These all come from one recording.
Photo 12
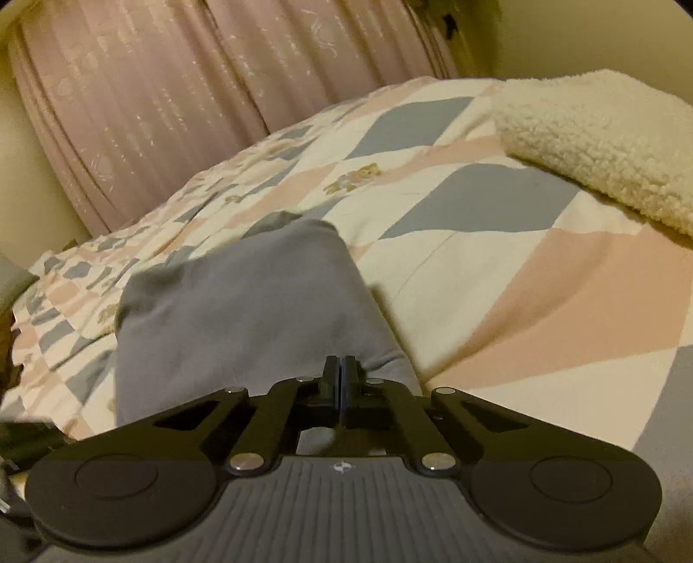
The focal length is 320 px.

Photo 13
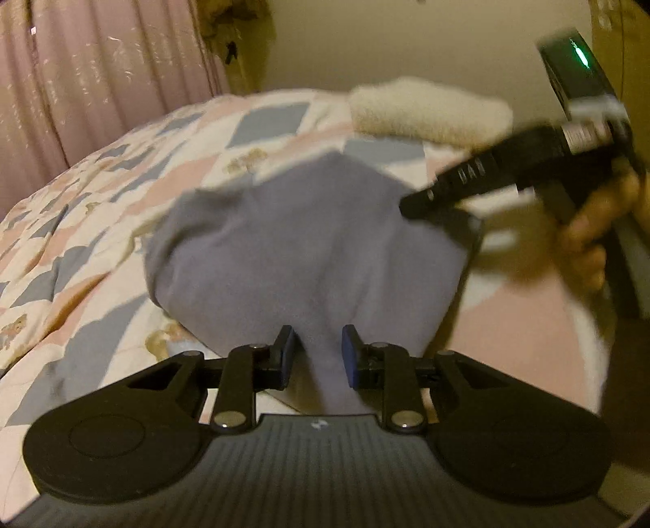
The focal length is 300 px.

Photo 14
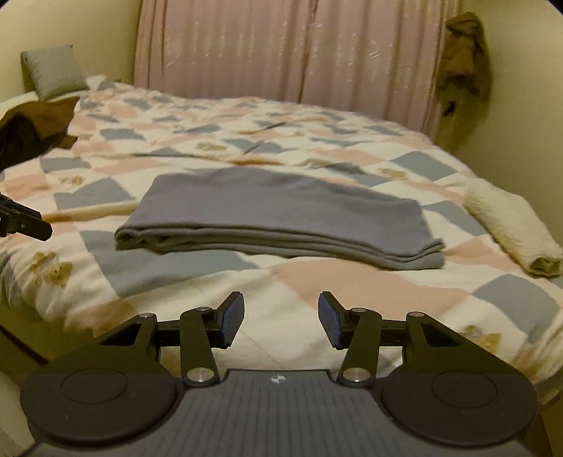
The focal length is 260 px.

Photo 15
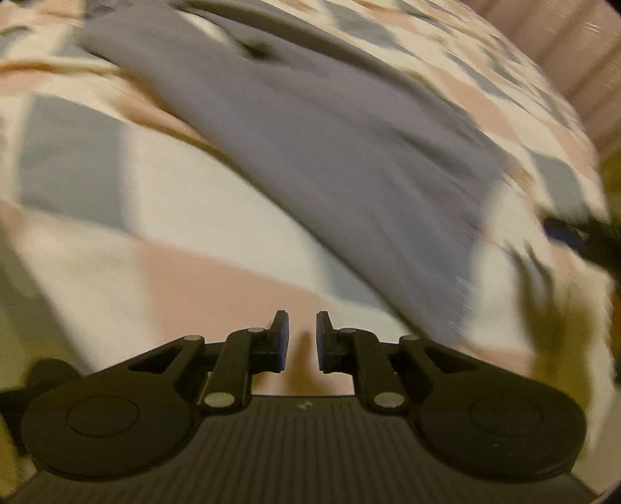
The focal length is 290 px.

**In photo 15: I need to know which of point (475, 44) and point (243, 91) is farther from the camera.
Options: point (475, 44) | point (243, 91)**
point (475, 44)

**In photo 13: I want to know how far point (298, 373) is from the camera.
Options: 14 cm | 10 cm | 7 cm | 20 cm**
14 cm

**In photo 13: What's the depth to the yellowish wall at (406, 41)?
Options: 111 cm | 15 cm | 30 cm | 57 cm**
111 cm

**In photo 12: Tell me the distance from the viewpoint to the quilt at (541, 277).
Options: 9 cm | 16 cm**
16 cm

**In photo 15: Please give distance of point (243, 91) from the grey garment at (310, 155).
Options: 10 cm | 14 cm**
10 cm

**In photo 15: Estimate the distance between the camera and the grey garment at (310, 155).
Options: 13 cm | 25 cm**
25 cm

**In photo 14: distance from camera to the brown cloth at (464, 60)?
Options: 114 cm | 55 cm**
114 cm

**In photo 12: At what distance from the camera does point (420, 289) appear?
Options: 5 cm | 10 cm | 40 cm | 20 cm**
20 cm

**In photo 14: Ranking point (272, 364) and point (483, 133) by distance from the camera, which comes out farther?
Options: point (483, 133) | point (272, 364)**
point (483, 133)

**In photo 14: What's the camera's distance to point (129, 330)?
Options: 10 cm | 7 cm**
7 cm

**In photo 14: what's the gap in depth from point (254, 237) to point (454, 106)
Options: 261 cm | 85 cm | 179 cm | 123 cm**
123 cm

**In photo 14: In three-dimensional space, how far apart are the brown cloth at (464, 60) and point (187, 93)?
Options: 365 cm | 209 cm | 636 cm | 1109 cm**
209 cm

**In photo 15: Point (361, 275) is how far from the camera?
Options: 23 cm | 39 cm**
23 cm

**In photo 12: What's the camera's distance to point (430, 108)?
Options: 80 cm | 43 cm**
43 cm

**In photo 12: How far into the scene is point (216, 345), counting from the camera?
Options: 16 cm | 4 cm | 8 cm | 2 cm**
16 cm

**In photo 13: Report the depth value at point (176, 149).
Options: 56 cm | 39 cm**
56 cm

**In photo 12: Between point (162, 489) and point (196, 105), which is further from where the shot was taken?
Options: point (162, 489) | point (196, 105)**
point (196, 105)

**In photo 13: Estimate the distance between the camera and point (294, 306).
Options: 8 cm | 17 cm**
17 cm

